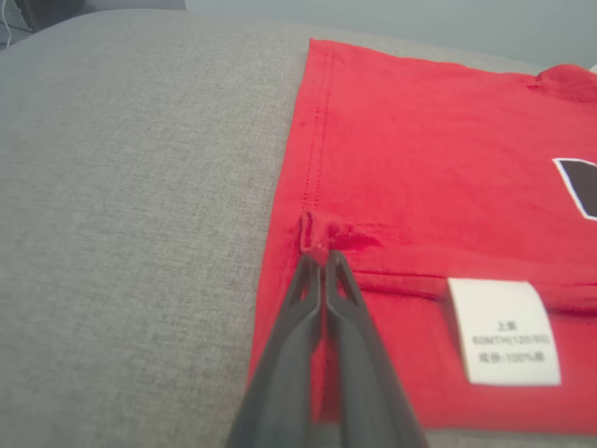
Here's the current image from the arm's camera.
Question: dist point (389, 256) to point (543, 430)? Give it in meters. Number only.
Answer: 0.069

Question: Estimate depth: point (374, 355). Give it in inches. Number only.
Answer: 2.5

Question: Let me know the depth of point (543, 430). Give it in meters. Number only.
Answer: 0.076

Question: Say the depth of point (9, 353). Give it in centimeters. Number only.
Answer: 9.7

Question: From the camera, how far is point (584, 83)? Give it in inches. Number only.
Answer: 7.6

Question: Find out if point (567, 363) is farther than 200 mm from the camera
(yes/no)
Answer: no

